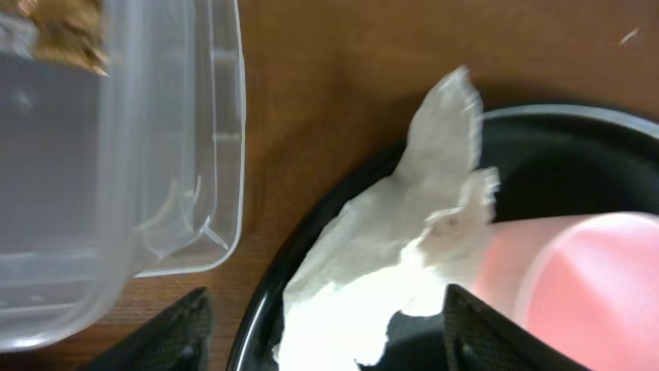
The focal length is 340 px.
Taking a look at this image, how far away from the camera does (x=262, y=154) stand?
19.6 cm

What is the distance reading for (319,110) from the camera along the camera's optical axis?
20.1cm

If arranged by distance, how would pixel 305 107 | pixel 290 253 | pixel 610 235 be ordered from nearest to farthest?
pixel 610 235
pixel 290 253
pixel 305 107

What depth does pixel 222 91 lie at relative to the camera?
19.2cm

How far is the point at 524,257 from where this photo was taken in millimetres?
120

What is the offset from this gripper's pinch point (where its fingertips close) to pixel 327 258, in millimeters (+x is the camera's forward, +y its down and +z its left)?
(59, -1, 0)

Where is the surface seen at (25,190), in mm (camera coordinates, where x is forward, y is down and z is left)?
(177, 2, 164)

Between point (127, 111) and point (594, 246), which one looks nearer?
point (594, 246)

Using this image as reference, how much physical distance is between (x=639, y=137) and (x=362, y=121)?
0.168 metres

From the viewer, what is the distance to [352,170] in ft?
0.657

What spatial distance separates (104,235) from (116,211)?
14 millimetres

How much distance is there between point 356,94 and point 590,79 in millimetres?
157

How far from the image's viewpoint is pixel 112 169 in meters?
0.183

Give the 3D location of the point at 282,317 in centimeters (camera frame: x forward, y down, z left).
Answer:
(18.0, 7.1, 2.6)

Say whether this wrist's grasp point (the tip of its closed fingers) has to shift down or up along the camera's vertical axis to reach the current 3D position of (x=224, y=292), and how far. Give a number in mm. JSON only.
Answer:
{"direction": "down", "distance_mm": 26}

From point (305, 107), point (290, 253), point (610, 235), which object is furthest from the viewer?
point (305, 107)

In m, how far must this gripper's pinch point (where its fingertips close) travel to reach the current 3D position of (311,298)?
0.054

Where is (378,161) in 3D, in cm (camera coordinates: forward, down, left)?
(18.5, -1.4, -2.6)

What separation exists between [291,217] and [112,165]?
103 millimetres

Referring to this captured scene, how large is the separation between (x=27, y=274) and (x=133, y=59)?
0.422ft

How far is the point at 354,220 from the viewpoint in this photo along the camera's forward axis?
0.164 metres

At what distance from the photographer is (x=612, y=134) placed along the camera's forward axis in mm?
203

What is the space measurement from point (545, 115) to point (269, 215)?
17.3 centimetres

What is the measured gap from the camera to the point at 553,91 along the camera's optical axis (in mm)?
216

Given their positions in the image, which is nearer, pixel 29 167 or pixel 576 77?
pixel 29 167

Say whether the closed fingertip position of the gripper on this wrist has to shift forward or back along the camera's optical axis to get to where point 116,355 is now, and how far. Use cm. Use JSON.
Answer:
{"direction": "back", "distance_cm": 3.5}
